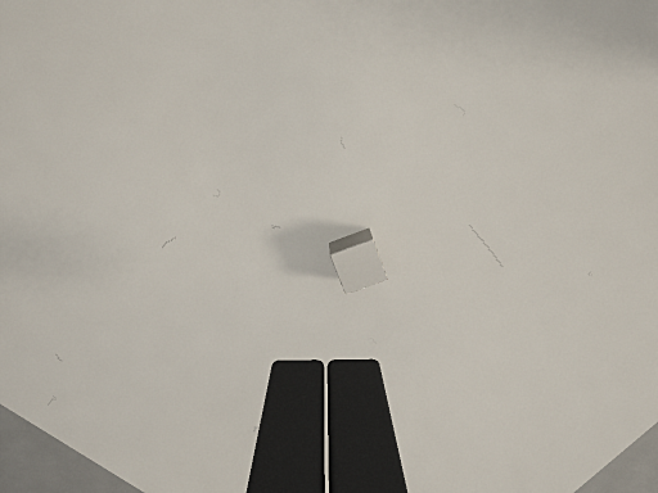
Comparing the surface at [283, 158] and the surface at [9, 434], the more distant object is the surface at [9, 434].
From the lens, the block near [357, 261] is about 17.4 cm away.
The distance between the camera and the surface at [518, 78] comes out to 17.3 cm.
